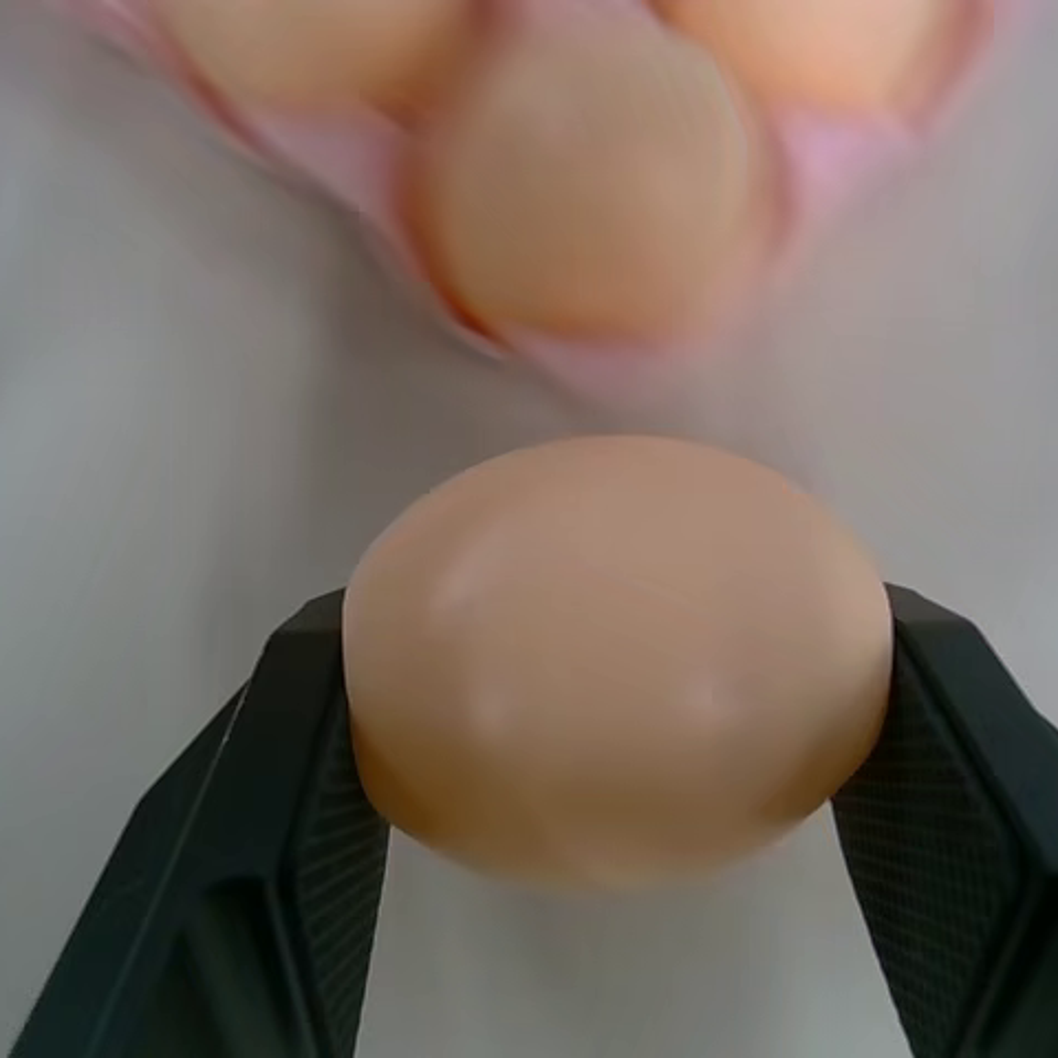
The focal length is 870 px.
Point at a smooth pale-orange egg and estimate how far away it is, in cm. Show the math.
Position in the image: (622, 644)
Edge pixels: (347, 672), (891, 652)
Size in pixels = √((891 - 347)² + (672 - 652)²) = 544 px
Actual size ≈ 4.5 cm
Depth = focal length · actual size / size in pixels = 870 · 4.5 / 544 = 7.2 cm
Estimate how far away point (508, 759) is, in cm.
6.6
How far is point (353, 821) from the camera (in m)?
0.068
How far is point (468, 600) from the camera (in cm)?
6.9
